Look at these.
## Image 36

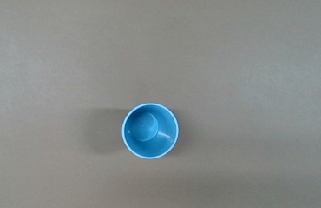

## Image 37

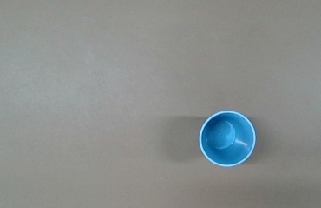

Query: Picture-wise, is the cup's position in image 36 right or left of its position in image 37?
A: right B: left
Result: B
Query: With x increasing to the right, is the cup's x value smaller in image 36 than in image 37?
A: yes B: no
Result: A
